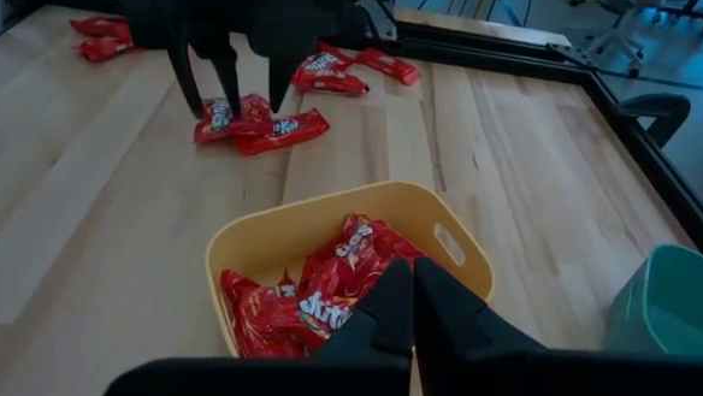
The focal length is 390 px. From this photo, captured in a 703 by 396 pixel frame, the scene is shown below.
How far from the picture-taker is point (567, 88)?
54.5 cm

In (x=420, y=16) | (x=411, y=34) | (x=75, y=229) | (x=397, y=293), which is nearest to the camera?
(x=397, y=293)

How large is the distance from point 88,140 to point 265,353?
262mm

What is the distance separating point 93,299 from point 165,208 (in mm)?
82

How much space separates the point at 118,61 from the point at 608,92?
60.5cm

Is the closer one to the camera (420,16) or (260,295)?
(260,295)

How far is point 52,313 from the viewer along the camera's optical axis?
9.40 inches

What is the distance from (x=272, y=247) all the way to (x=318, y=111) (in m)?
0.199

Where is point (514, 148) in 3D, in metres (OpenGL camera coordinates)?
(0.178, 0.054, -0.424)

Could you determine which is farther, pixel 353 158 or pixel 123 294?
pixel 353 158

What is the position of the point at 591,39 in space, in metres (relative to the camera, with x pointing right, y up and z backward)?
(1.959, 1.297, -3.143)

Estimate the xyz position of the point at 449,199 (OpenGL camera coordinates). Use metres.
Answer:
(0.089, -0.001, -0.355)

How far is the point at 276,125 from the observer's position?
0.373 metres

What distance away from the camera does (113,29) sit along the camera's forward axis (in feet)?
1.476

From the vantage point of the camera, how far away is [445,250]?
0.275 metres

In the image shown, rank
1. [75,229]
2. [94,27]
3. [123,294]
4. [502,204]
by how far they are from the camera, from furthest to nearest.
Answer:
[94,27]
[502,204]
[75,229]
[123,294]

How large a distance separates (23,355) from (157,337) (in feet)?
0.223

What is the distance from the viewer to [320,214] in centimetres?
26.6

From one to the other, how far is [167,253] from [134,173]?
9.0cm

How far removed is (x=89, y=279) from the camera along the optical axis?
0.257m

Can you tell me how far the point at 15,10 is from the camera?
0.465 m

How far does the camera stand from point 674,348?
0.903 ft
